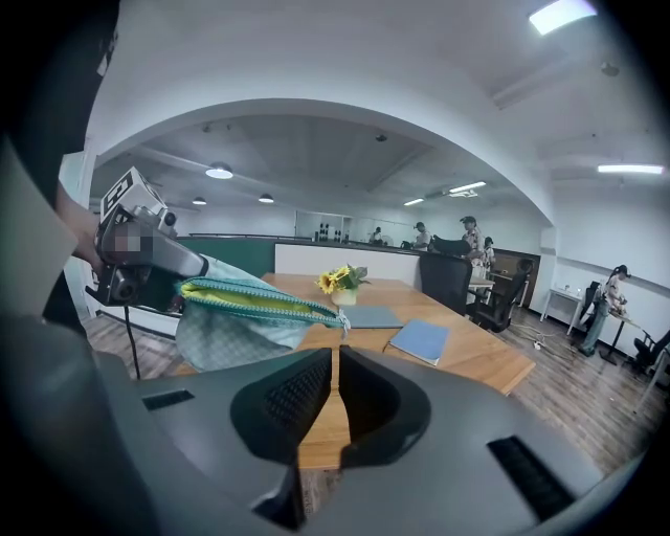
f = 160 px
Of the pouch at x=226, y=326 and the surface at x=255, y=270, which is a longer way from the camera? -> surface at x=255, y=270
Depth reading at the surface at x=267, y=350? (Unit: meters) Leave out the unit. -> 0.14
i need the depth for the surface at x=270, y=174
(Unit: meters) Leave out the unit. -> 3.82
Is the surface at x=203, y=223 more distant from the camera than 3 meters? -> Yes.
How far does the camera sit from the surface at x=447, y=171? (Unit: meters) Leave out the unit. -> 3.07
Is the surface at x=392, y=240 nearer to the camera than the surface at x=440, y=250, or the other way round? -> surface at x=440, y=250
